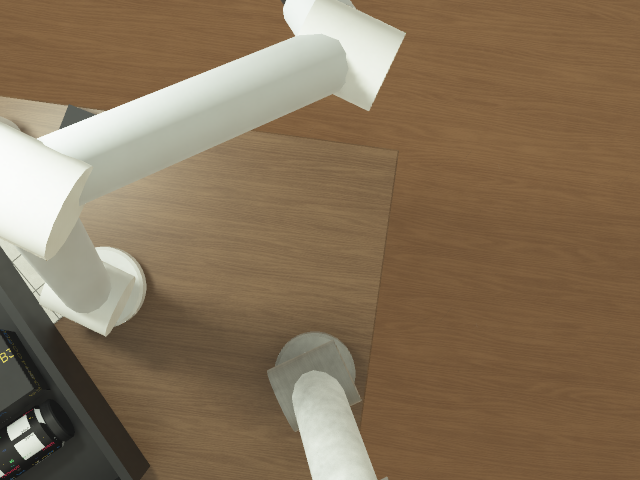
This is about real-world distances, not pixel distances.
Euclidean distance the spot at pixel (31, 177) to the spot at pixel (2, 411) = 0.7m
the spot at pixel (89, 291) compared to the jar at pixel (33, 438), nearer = the spot at pixel (89, 291)
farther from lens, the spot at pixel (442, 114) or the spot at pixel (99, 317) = the spot at pixel (442, 114)
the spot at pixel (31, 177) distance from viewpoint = 0.9m
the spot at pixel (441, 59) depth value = 2.5m
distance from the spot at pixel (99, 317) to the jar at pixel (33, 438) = 0.2m
